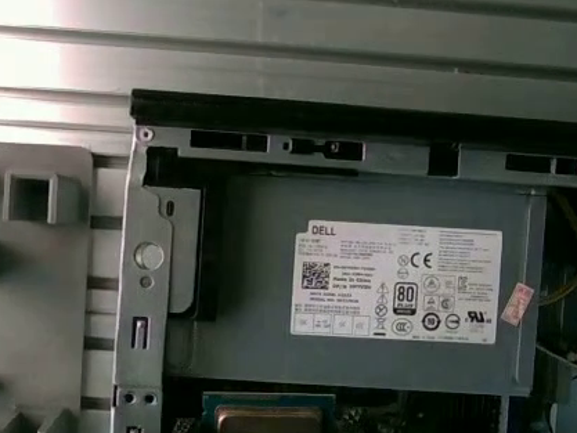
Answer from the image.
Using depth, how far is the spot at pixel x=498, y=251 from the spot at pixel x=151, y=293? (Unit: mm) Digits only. 129
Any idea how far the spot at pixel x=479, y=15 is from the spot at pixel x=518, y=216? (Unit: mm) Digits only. 214
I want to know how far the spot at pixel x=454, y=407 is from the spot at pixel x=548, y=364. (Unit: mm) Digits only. 68
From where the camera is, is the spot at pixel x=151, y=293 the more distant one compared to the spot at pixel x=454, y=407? No.
